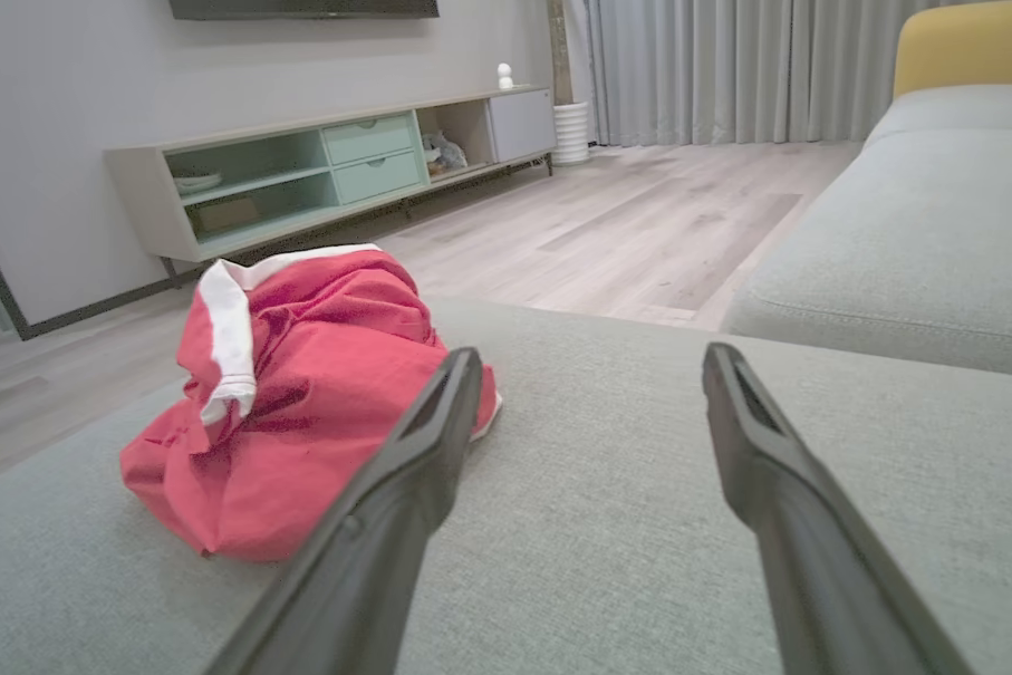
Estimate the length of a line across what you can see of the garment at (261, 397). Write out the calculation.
Actual size ≈ 20.3 cm
Edges: (163, 524), (378, 248)
Apparent size = sqrt((378 - 163)^2 + (524 - 248)^2) = 350 px
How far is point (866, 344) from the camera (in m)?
0.539
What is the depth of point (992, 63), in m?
2.099
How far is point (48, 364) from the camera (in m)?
1.456
